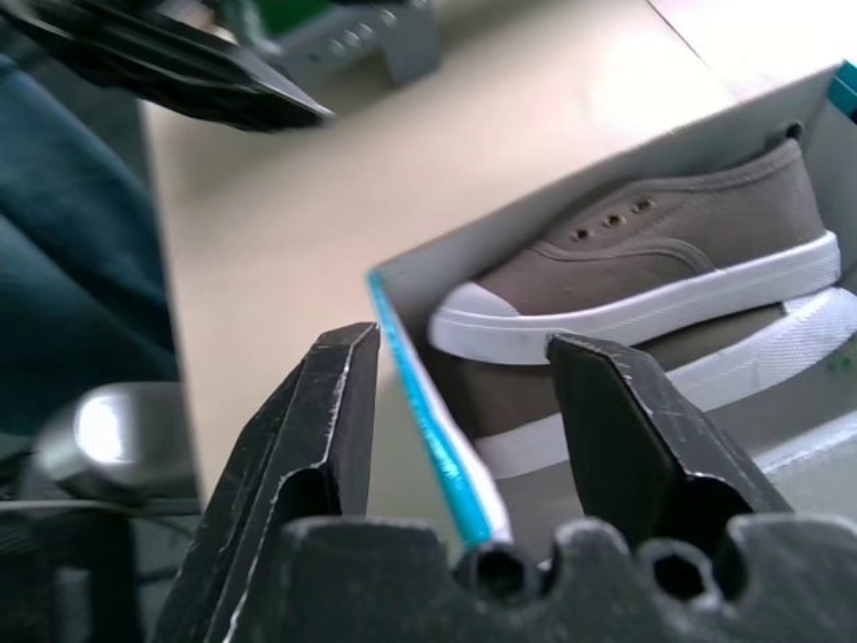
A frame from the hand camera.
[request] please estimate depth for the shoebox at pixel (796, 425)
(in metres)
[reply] In this image, the depth of the shoebox at pixel (796, 425) is roughly 0.205 m.
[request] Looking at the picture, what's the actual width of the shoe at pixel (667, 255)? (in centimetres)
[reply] From the image, the width of the shoe at pixel (667, 255) is estimated at 5.7 cm.
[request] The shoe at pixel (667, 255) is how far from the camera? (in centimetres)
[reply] Along the camera's viewing axis, the shoe at pixel (667, 255) is 19.9 cm out.
